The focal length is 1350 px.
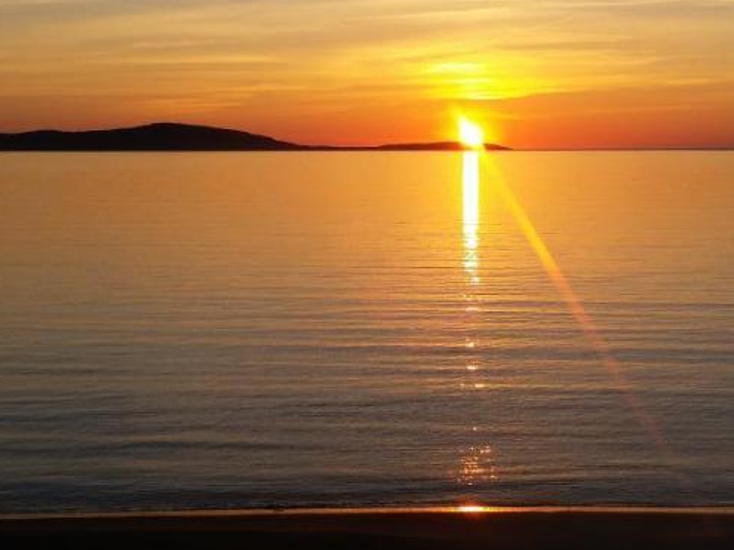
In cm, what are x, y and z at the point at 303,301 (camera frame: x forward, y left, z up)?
(3540, 164, -69)

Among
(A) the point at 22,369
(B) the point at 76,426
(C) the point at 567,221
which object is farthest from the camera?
(C) the point at 567,221

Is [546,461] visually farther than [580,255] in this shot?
No

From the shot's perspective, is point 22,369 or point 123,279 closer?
point 22,369

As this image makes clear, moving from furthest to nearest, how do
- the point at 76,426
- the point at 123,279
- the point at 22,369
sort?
the point at 123,279
the point at 22,369
the point at 76,426

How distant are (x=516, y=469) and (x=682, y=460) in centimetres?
223

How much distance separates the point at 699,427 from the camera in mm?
19623

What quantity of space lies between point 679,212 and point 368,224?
742 inches

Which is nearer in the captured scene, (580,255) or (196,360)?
(196,360)

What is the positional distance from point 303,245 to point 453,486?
125 feet

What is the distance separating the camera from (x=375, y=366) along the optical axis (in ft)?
83.6

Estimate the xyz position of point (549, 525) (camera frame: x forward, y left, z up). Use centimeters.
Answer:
(1414, -192, -263)

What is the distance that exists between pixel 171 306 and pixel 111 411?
1326cm

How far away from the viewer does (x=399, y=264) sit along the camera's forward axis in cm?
4713

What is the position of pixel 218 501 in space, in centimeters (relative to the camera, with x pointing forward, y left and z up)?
(1601, 172, -264)

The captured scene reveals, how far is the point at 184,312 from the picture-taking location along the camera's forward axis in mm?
33233

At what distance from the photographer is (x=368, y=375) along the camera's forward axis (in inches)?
964

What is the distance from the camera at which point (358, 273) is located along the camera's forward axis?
43.7 metres

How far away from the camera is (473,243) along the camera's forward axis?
188ft

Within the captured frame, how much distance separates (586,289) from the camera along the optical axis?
3860cm

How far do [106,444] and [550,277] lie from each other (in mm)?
25302

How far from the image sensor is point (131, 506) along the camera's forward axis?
15831mm

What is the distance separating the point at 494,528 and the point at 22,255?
121ft
